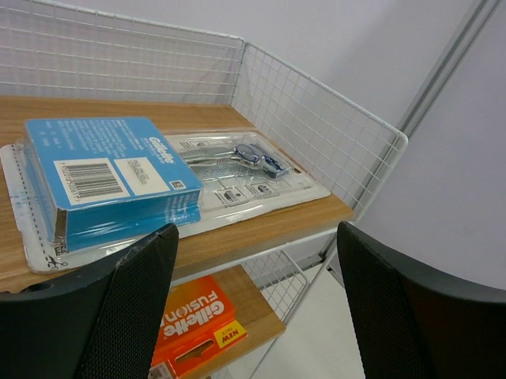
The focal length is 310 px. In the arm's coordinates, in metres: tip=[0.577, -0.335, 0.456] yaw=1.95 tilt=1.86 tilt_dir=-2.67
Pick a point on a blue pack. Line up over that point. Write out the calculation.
Blue pack: pixel (109, 179)
Spot straight below the gripper: (241, 261)
Gap right in the image ≈ -0.072 m
Gap up in the image ≈ 0.011 m
Image right, in the arm's axes = (cos(yaw), sin(yaw)) = (cos(1.95), sin(1.95)) = (-0.370, 0.929)
Image up, in the arm's axes = (-sin(yaw), cos(yaw)) = (-0.929, -0.370)
Move = gap right * image right + gap up * image up = -0.072 * (-0.370, 0.929) + 0.011 * (-0.929, -0.370) = (0.016, -0.071) m
New position = tip + move = (0.577, -0.335) + (0.016, -0.071) = (0.593, -0.406) m
Length of the move = sqrt(0.016^2 + (-0.071)^2) = 0.073 m
Lined up before the move (within 0.02 m)? 0.073 >= 0.02, so no
